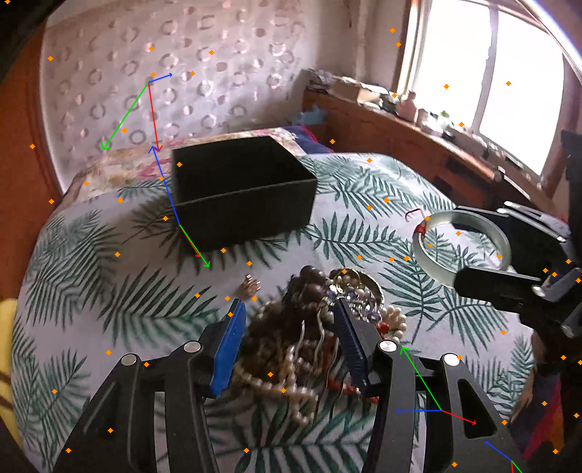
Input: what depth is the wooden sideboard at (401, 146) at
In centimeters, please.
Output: 121.9 cm
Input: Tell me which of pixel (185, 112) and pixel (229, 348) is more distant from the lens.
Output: pixel (185, 112)
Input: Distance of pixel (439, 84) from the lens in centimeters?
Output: 113.7 cm
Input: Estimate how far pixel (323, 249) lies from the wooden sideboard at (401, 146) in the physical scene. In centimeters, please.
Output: 138.3 cm
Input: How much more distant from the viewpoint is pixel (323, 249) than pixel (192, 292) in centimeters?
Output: 4.9 cm
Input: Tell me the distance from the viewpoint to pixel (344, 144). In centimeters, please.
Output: 166.2 cm
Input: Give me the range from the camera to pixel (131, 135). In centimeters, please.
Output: 136.5 cm
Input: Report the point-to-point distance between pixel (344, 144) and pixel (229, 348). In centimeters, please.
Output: 186.6 cm
